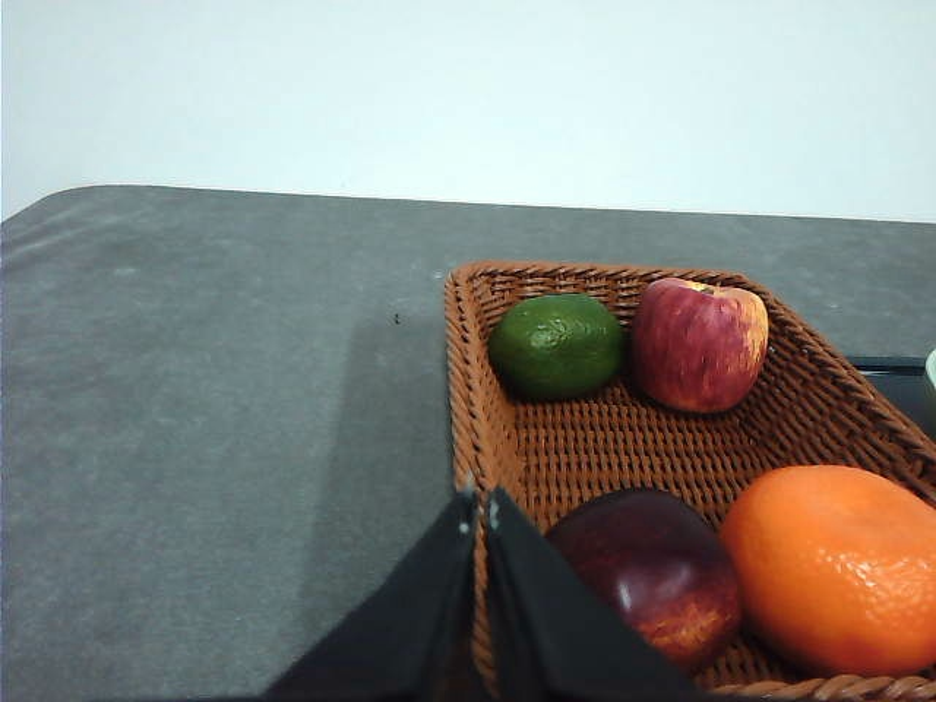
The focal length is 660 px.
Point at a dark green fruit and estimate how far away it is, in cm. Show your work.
Pixel: (556, 344)
Edges: (550, 294), (561, 399)
Span in pixels = √((561 - 550)² + (399 - 294)²) = 106 px
Physical span ≈ 5.7 cm
Distance = focal length × physical span / span in pixels = 660 × 5.7 / 106 = 35.5 cm
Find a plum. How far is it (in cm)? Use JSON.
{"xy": [650, 578], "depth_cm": 19.7}
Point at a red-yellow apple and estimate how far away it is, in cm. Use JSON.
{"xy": [699, 344], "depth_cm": 33.7}
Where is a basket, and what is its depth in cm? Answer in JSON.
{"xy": [616, 438], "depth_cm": 35.1}
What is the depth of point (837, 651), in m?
0.206
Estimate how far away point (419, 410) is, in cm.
37.9
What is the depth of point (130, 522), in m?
0.289
